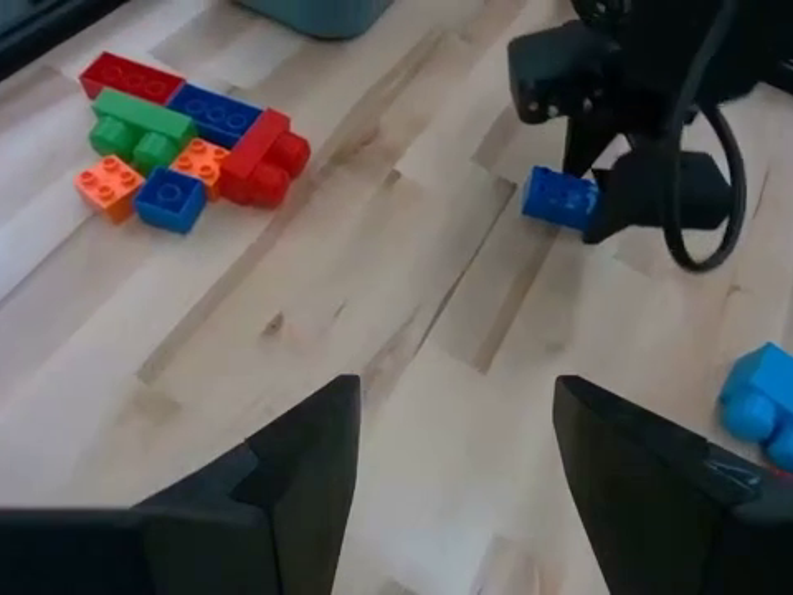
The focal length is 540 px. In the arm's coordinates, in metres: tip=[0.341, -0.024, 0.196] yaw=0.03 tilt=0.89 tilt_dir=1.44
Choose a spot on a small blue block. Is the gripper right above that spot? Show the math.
Small blue block: pixel (169, 199)
Going straight down, the gripper lands at: (360, 527)
Offset right in the image ≈ -0.133 m
Offset up in the image ≈ 0.191 m
Image right, in the arm's axes = (cos(yaw), sin(yaw)) = (cos(0.03), sin(0.03)) = (1.000, 0.030)
Image up, in the arm's axes = (-sin(yaw), cos(yaw)) = (-0.030, 1.000)
Move = offset right * image right + offset up * image up = -0.133 * (1.000, 0.030) + 0.191 * (-0.030, 1.000) = (-0.139, 0.187) m
Target = tip + move = (0.341, -0.024) + (-0.139, 0.187) = (0.202, 0.163) m
Length of the move = sqrt((-0.139)^2 + 0.187^2) = 0.233 m
Lined up (within 0.02 m)? 0.233 >= 0.02, so no
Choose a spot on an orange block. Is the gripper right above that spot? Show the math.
Orange block: pixel (111, 182)
Going straight down, the gripper lands at: (360, 527)
Offset right in the image ≈ -0.168 m
Offset up in the image ≈ 0.195 m
Image right, in the arm's axes = (cos(yaw), sin(yaw)) = (cos(0.03), sin(0.03)) = (1.000, 0.030)
Image up, in the arm's axes = (-sin(yaw), cos(yaw)) = (-0.030, 1.000)
Move = offset right * image right + offset up * image up = -0.168 * (1.000, 0.030) + 0.195 * (-0.030, 1.000) = (-0.174, 0.190) m
Target = tip + move = (0.341, -0.024) + (-0.174, 0.190) = (0.167, 0.166) m
Length of the move = sqrt((-0.174)^2 + 0.190^2) = 0.258 m
Lined up (within 0.02 m)? 0.258 >= 0.02, so no
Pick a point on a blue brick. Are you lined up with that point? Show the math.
Blue brick: pixel (225, 116)
Going straight down, the gripper lands at: (360, 527)
Offset right in the image ≈ -0.109 m
Offset up in the image ≈ 0.263 m
Image right, in the arm's axes = (cos(yaw), sin(yaw)) = (cos(0.03), sin(0.03)) = (1.000, 0.030)
Image up, in the arm's axes = (-sin(yaw), cos(yaw)) = (-0.030, 1.000)
Move = offset right * image right + offset up * image up = -0.109 * (1.000, 0.030) + 0.263 * (-0.030, 1.000) = (-0.117, 0.260) m
Target = tip + move = (0.341, -0.024) + (-0.117, 0.260) = (0.224, 0.236) m
Length of the move = sqrt((-0.117)^2 + 0.260^2) = 0.285 m
Lined up (within 0.02 m)? 0.285 >= 0.02, so no
